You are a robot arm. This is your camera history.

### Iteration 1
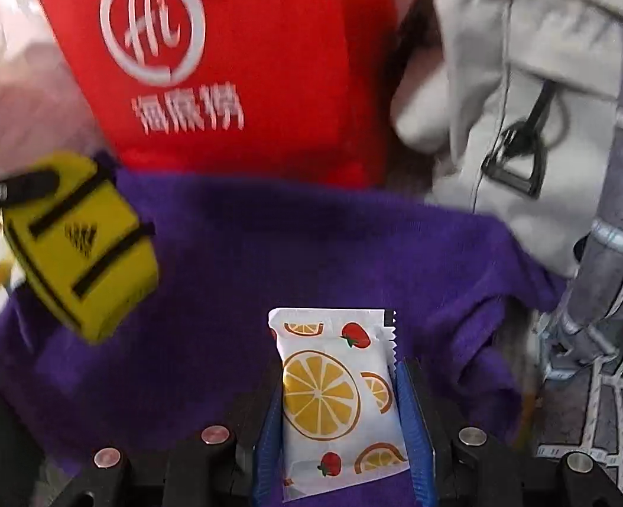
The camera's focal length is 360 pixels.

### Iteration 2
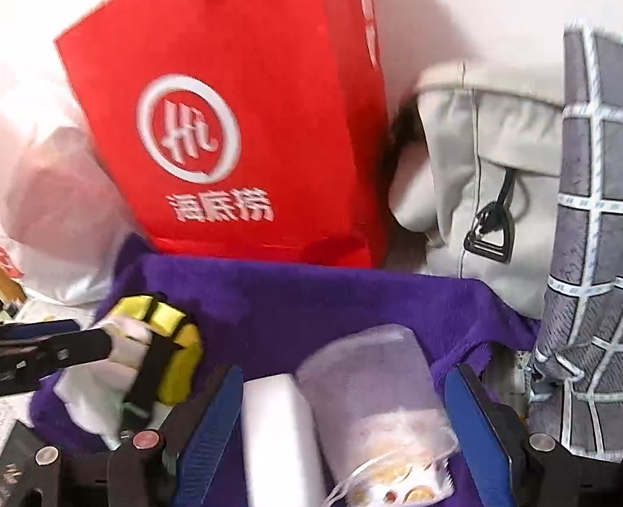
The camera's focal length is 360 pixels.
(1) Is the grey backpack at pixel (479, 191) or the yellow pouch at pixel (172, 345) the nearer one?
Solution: the grey backpack
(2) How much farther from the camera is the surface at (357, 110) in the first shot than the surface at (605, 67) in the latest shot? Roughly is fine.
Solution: 8 cm
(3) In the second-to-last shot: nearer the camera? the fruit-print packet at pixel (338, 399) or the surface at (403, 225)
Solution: the fruit-print packet at pixel (338, 399)
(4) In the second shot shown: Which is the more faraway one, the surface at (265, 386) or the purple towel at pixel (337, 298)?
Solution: the purple towel at pixel (337, 298)
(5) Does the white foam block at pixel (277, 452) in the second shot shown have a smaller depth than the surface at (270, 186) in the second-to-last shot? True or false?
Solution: true
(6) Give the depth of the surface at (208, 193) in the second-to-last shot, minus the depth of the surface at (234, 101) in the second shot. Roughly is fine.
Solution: 4 cm
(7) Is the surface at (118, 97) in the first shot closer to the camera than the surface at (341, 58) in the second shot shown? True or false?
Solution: false
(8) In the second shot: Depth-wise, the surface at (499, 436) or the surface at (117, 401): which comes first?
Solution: the surface at (499, 436)
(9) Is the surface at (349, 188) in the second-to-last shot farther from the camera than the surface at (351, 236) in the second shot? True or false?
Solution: false
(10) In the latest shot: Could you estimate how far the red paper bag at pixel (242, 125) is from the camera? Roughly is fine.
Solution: 22 cm
